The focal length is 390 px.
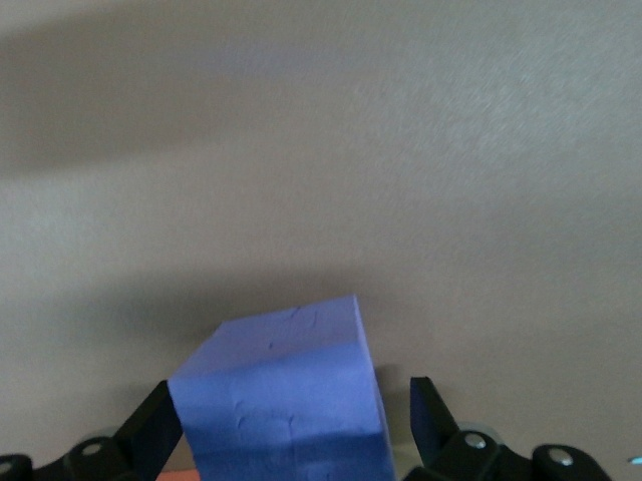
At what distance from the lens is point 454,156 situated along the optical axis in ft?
0.53

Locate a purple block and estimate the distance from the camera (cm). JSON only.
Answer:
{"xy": [283, 396], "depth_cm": 11.4}

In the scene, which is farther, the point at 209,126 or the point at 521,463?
the point at 209,126

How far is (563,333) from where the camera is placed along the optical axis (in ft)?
0.54

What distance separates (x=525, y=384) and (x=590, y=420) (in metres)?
0.03

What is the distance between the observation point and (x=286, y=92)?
166 mm

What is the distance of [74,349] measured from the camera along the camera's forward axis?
0.616ft

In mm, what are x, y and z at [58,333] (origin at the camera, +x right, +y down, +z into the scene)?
(-129, 45, 188)

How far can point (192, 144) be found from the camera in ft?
0.56

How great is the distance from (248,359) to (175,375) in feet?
0.08

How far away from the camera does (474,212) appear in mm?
164

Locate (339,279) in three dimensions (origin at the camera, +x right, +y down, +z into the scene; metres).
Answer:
(0.007, 0.016, 0.172)

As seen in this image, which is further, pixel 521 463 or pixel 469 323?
pixel 469 323

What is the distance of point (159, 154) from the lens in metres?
0.17

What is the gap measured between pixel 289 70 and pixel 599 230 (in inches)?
5.77

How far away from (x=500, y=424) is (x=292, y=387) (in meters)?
0.11

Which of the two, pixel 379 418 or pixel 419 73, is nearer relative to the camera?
pixel 379 418

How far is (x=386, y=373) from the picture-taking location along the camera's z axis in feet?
0.57
